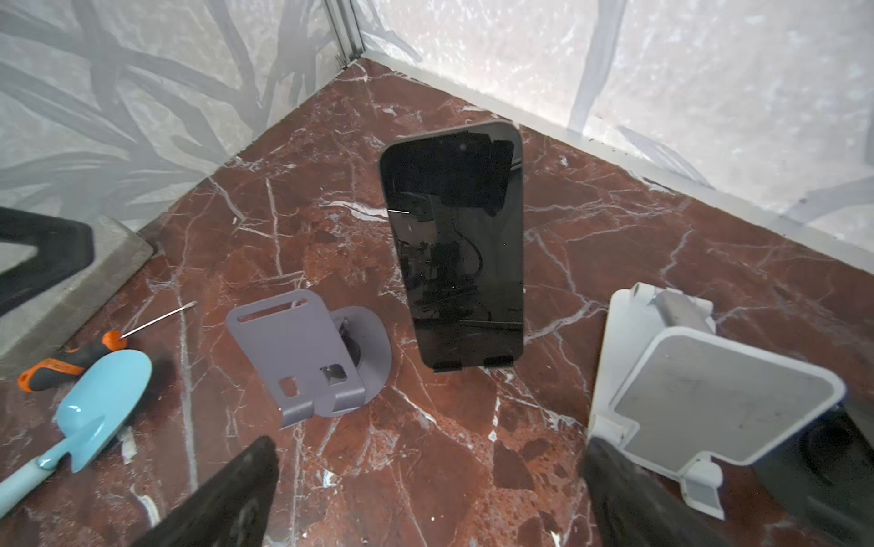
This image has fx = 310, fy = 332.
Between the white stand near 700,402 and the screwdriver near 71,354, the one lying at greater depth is the screwdriver.
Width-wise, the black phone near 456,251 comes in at 7.1 cm.
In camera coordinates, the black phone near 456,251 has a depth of 17.4 cm.
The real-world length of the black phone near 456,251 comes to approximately 14.7 cm.
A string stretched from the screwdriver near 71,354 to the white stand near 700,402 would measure 48.0 cm.
